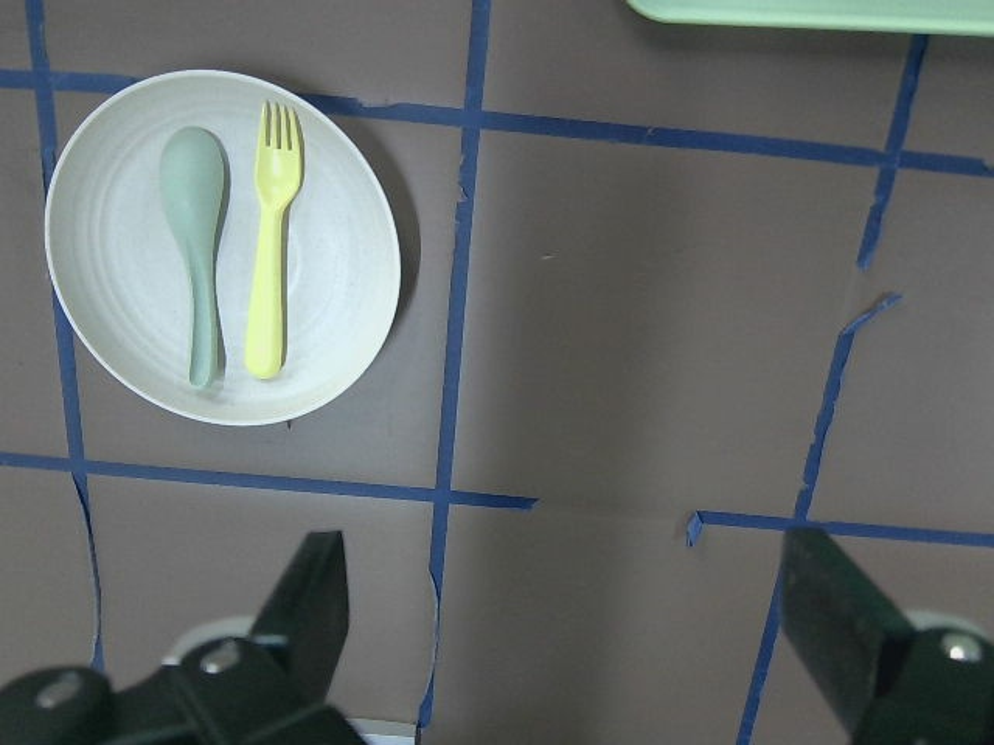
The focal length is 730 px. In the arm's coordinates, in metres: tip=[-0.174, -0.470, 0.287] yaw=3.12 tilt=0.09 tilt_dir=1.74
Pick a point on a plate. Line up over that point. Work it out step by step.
Plate: at (115, 263)
Going straight down, the gripper lands at: (530, 292)
Gap right in the image ≈ -0.249 m
Gap up in the image ≈ 0.023 m
Image right, in the arm's axes = (cos(yaw), sin(yaw)) = (cos(3.12), sin(3.12)) = (-1.000, 0.022)
Image up, in the arm's axes = (-sin(yaw), cos(yaw)) = (-0.022, -1.000)
Move = gap right · image right + gap up · image up = -0.249 · (-1.000, 0.022) + 0.023 · (-0.022, -1.000) = (0.248, -0.028) m
Target = tip + move = (-0.174, -0.470) + (0.248, -0.028) = (0.074, -0.498) m
Distance to move = √(0.248² + (-0.028)²) = 0.250 m
Lined up before the move (within 0.02 m)? 0.250 ≥ 0.02, so no
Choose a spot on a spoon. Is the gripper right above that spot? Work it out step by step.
Spoon: at (191, 166)
Going straight down, the gripper lands at: (530, 292)
Gap right in the image ≈ -0.192 m
Gap up in the image ≈ 0.077 m
Image right, in the arm's axes = (cos(yaw), sin(yaw)) = (cos(3.12), sin(3.12)) = (-1.000, 0.022)
Image up, in the arm's axes = (-sin(yaw), cos(yaw)) = (-0.022, -1.000)
Move = gap right · image right + gap up · image up = -0.192 · (-1.000, 0.022) + 0.077 · (-0.022, -1.000) = (0.190, -0.081) m
Target = tip + move = (-0.174, -0.470) + (0.190, -0.081) = (0.016, -0.551) m
Distance to move = √(0.190² + (-0.081)²) = 0.207 m
Lined up (within 0.02 m)? 0.207 ≥ 0.02, so no
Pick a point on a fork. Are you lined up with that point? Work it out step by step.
Fork: at (277, 151)
Going straight down, the gripper lands at: (530, 292)
Gap right in the image ≈ -0.140 m
Gap up in the image ≈ 0.085 m
Image right, in the arm's axes = (cos(yaw), sin(yaw)) = (cos(3.12), sin(3.12)) = (-1.000, 0.022)
Image up, in the arm's axes = (-sin(yaw), cos(yaw)) = (-0.022, -1.000)
Move = gap right · image right + gap up · image up = -0.140 · (-1.000, 0.022) + 0.085 · (-0.022, -1.000) = (0.138, -0.088) m
Target = tip + move = (-0.174, -0.470) + (0.138, -0.088) = (-0.036, -0.558) m
Distance to move = √(0.138² + (-0.088)²) = 0.164 m
Lined up (within 0.02 m)? 0.164 ≥ 0.02, so no
